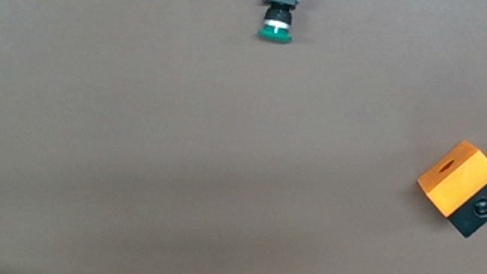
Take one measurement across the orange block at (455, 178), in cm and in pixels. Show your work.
True size ≈ 7.1 cm
Opposite edges: (430, 200), (484, 155)
Apparent size = sqrt((484 - 430)^2 + (200 - 155)^2) = 70 px
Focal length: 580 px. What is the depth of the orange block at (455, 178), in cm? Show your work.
Distance from the camera = focal length * true size / apparent size = 580 * 7.1 / 70 = 58.8 cm
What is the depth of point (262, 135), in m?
0.667
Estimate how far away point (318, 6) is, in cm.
64.3
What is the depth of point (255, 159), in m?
0.672
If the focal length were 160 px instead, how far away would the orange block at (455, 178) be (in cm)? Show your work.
Distance from the camera = focal length * true size / apparent size = 160 * 7.1 / 70 = 16.2 cm
